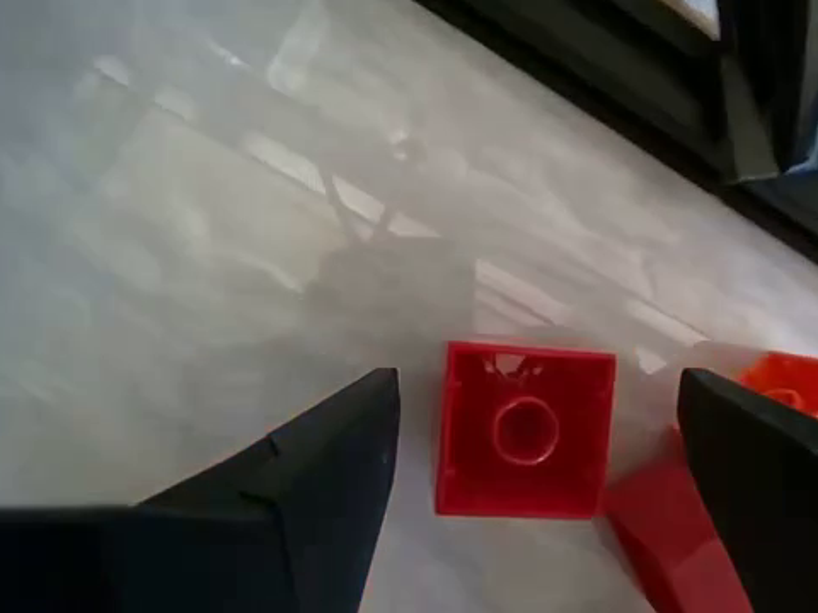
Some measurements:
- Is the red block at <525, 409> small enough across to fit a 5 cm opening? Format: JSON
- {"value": true}
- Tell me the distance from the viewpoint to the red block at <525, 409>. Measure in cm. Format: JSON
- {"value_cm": 11.2}
